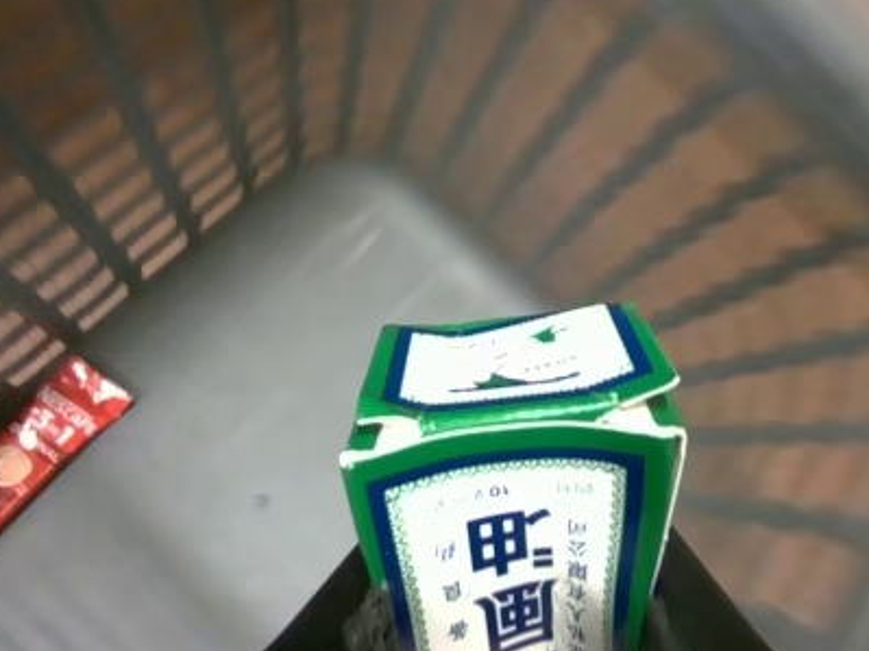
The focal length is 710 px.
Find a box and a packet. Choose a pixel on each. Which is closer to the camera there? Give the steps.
Box: at (512, 460), depth ≈ 6.6 cm
Packet: at (81, 401), depth ≈ 33.1 cm
Depths: 6.6 < 33.1
Closer to the camera: box
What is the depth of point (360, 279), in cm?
39.5
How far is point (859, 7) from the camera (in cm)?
21.5
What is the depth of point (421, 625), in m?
0.074
